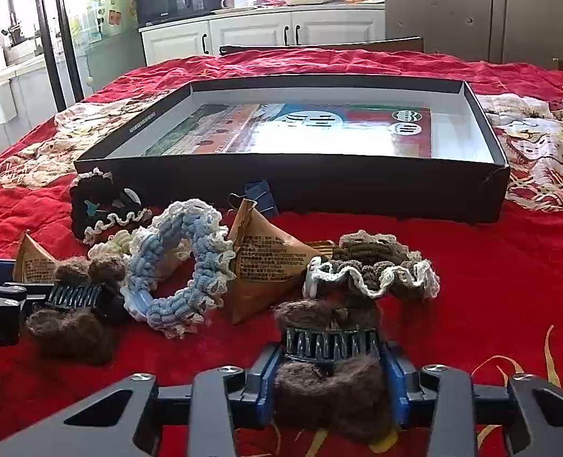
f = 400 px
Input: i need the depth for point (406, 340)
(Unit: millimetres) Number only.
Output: 167
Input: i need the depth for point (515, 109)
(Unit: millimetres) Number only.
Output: 396
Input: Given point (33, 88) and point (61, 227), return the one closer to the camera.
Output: point (61, 227)
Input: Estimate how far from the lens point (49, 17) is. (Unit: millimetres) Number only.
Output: 1521
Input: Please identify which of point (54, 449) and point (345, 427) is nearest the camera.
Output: point (54, 449)
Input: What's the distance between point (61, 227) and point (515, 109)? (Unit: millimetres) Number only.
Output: 477
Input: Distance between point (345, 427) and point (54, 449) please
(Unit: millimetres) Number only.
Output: 95
